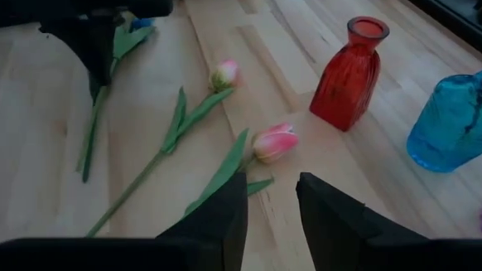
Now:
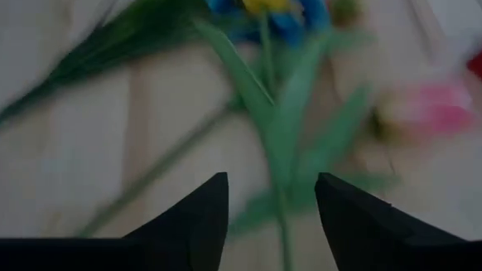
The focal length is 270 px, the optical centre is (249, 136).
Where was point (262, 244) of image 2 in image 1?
hidden
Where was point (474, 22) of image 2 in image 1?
[315, 87]
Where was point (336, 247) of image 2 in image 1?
on the gripper
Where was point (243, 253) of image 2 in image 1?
hidden
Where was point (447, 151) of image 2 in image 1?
[305, 162]
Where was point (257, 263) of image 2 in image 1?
hidden
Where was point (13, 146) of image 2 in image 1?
[39, 214]
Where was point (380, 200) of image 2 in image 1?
on the gripper
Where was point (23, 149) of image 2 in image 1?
[46, 215]
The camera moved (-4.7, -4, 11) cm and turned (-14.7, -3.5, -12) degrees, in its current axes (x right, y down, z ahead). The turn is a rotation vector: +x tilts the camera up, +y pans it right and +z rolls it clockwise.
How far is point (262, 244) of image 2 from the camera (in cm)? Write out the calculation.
Same point in image 1: hidden, so can't triangulate
Depth by eye ≈ 14.1 cm
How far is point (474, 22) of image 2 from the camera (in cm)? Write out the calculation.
Same point in image 1: (315, 87)
Lens distortion: small
Corrected for the turn = (315, 87) rotated by (14.7, 3.5, 12) degrees = (356, 28)
Parallax in x = 356 − 474 = -118 px
Pixels from centre = 356 − 249 = 107 px
Depth = (focal length × move right − pixels from centre × move ahead) ÷ parallax = (270 × (-4.7) − 107 × 11) ÷ (-118) = (-1269 − 1177) ÷ (-118) = -2446 ÷ (-118) = 20.7 cm
